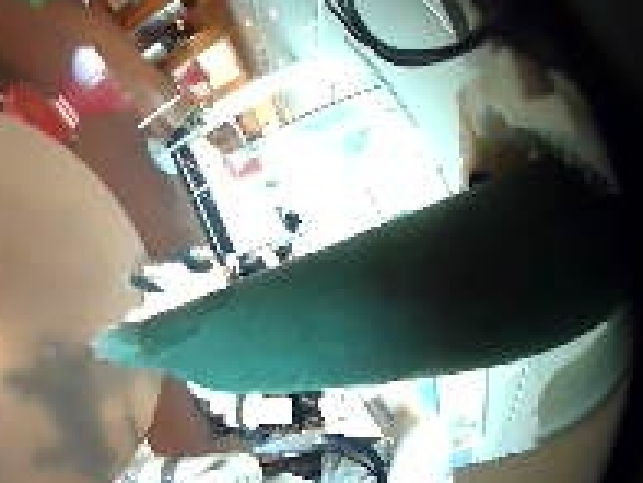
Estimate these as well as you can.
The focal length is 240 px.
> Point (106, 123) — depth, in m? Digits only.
1.831
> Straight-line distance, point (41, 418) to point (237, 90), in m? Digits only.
6.187
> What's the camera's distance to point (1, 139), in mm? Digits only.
218
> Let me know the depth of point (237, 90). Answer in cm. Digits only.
501.5
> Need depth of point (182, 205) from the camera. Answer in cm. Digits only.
278.4
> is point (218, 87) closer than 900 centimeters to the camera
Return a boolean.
true
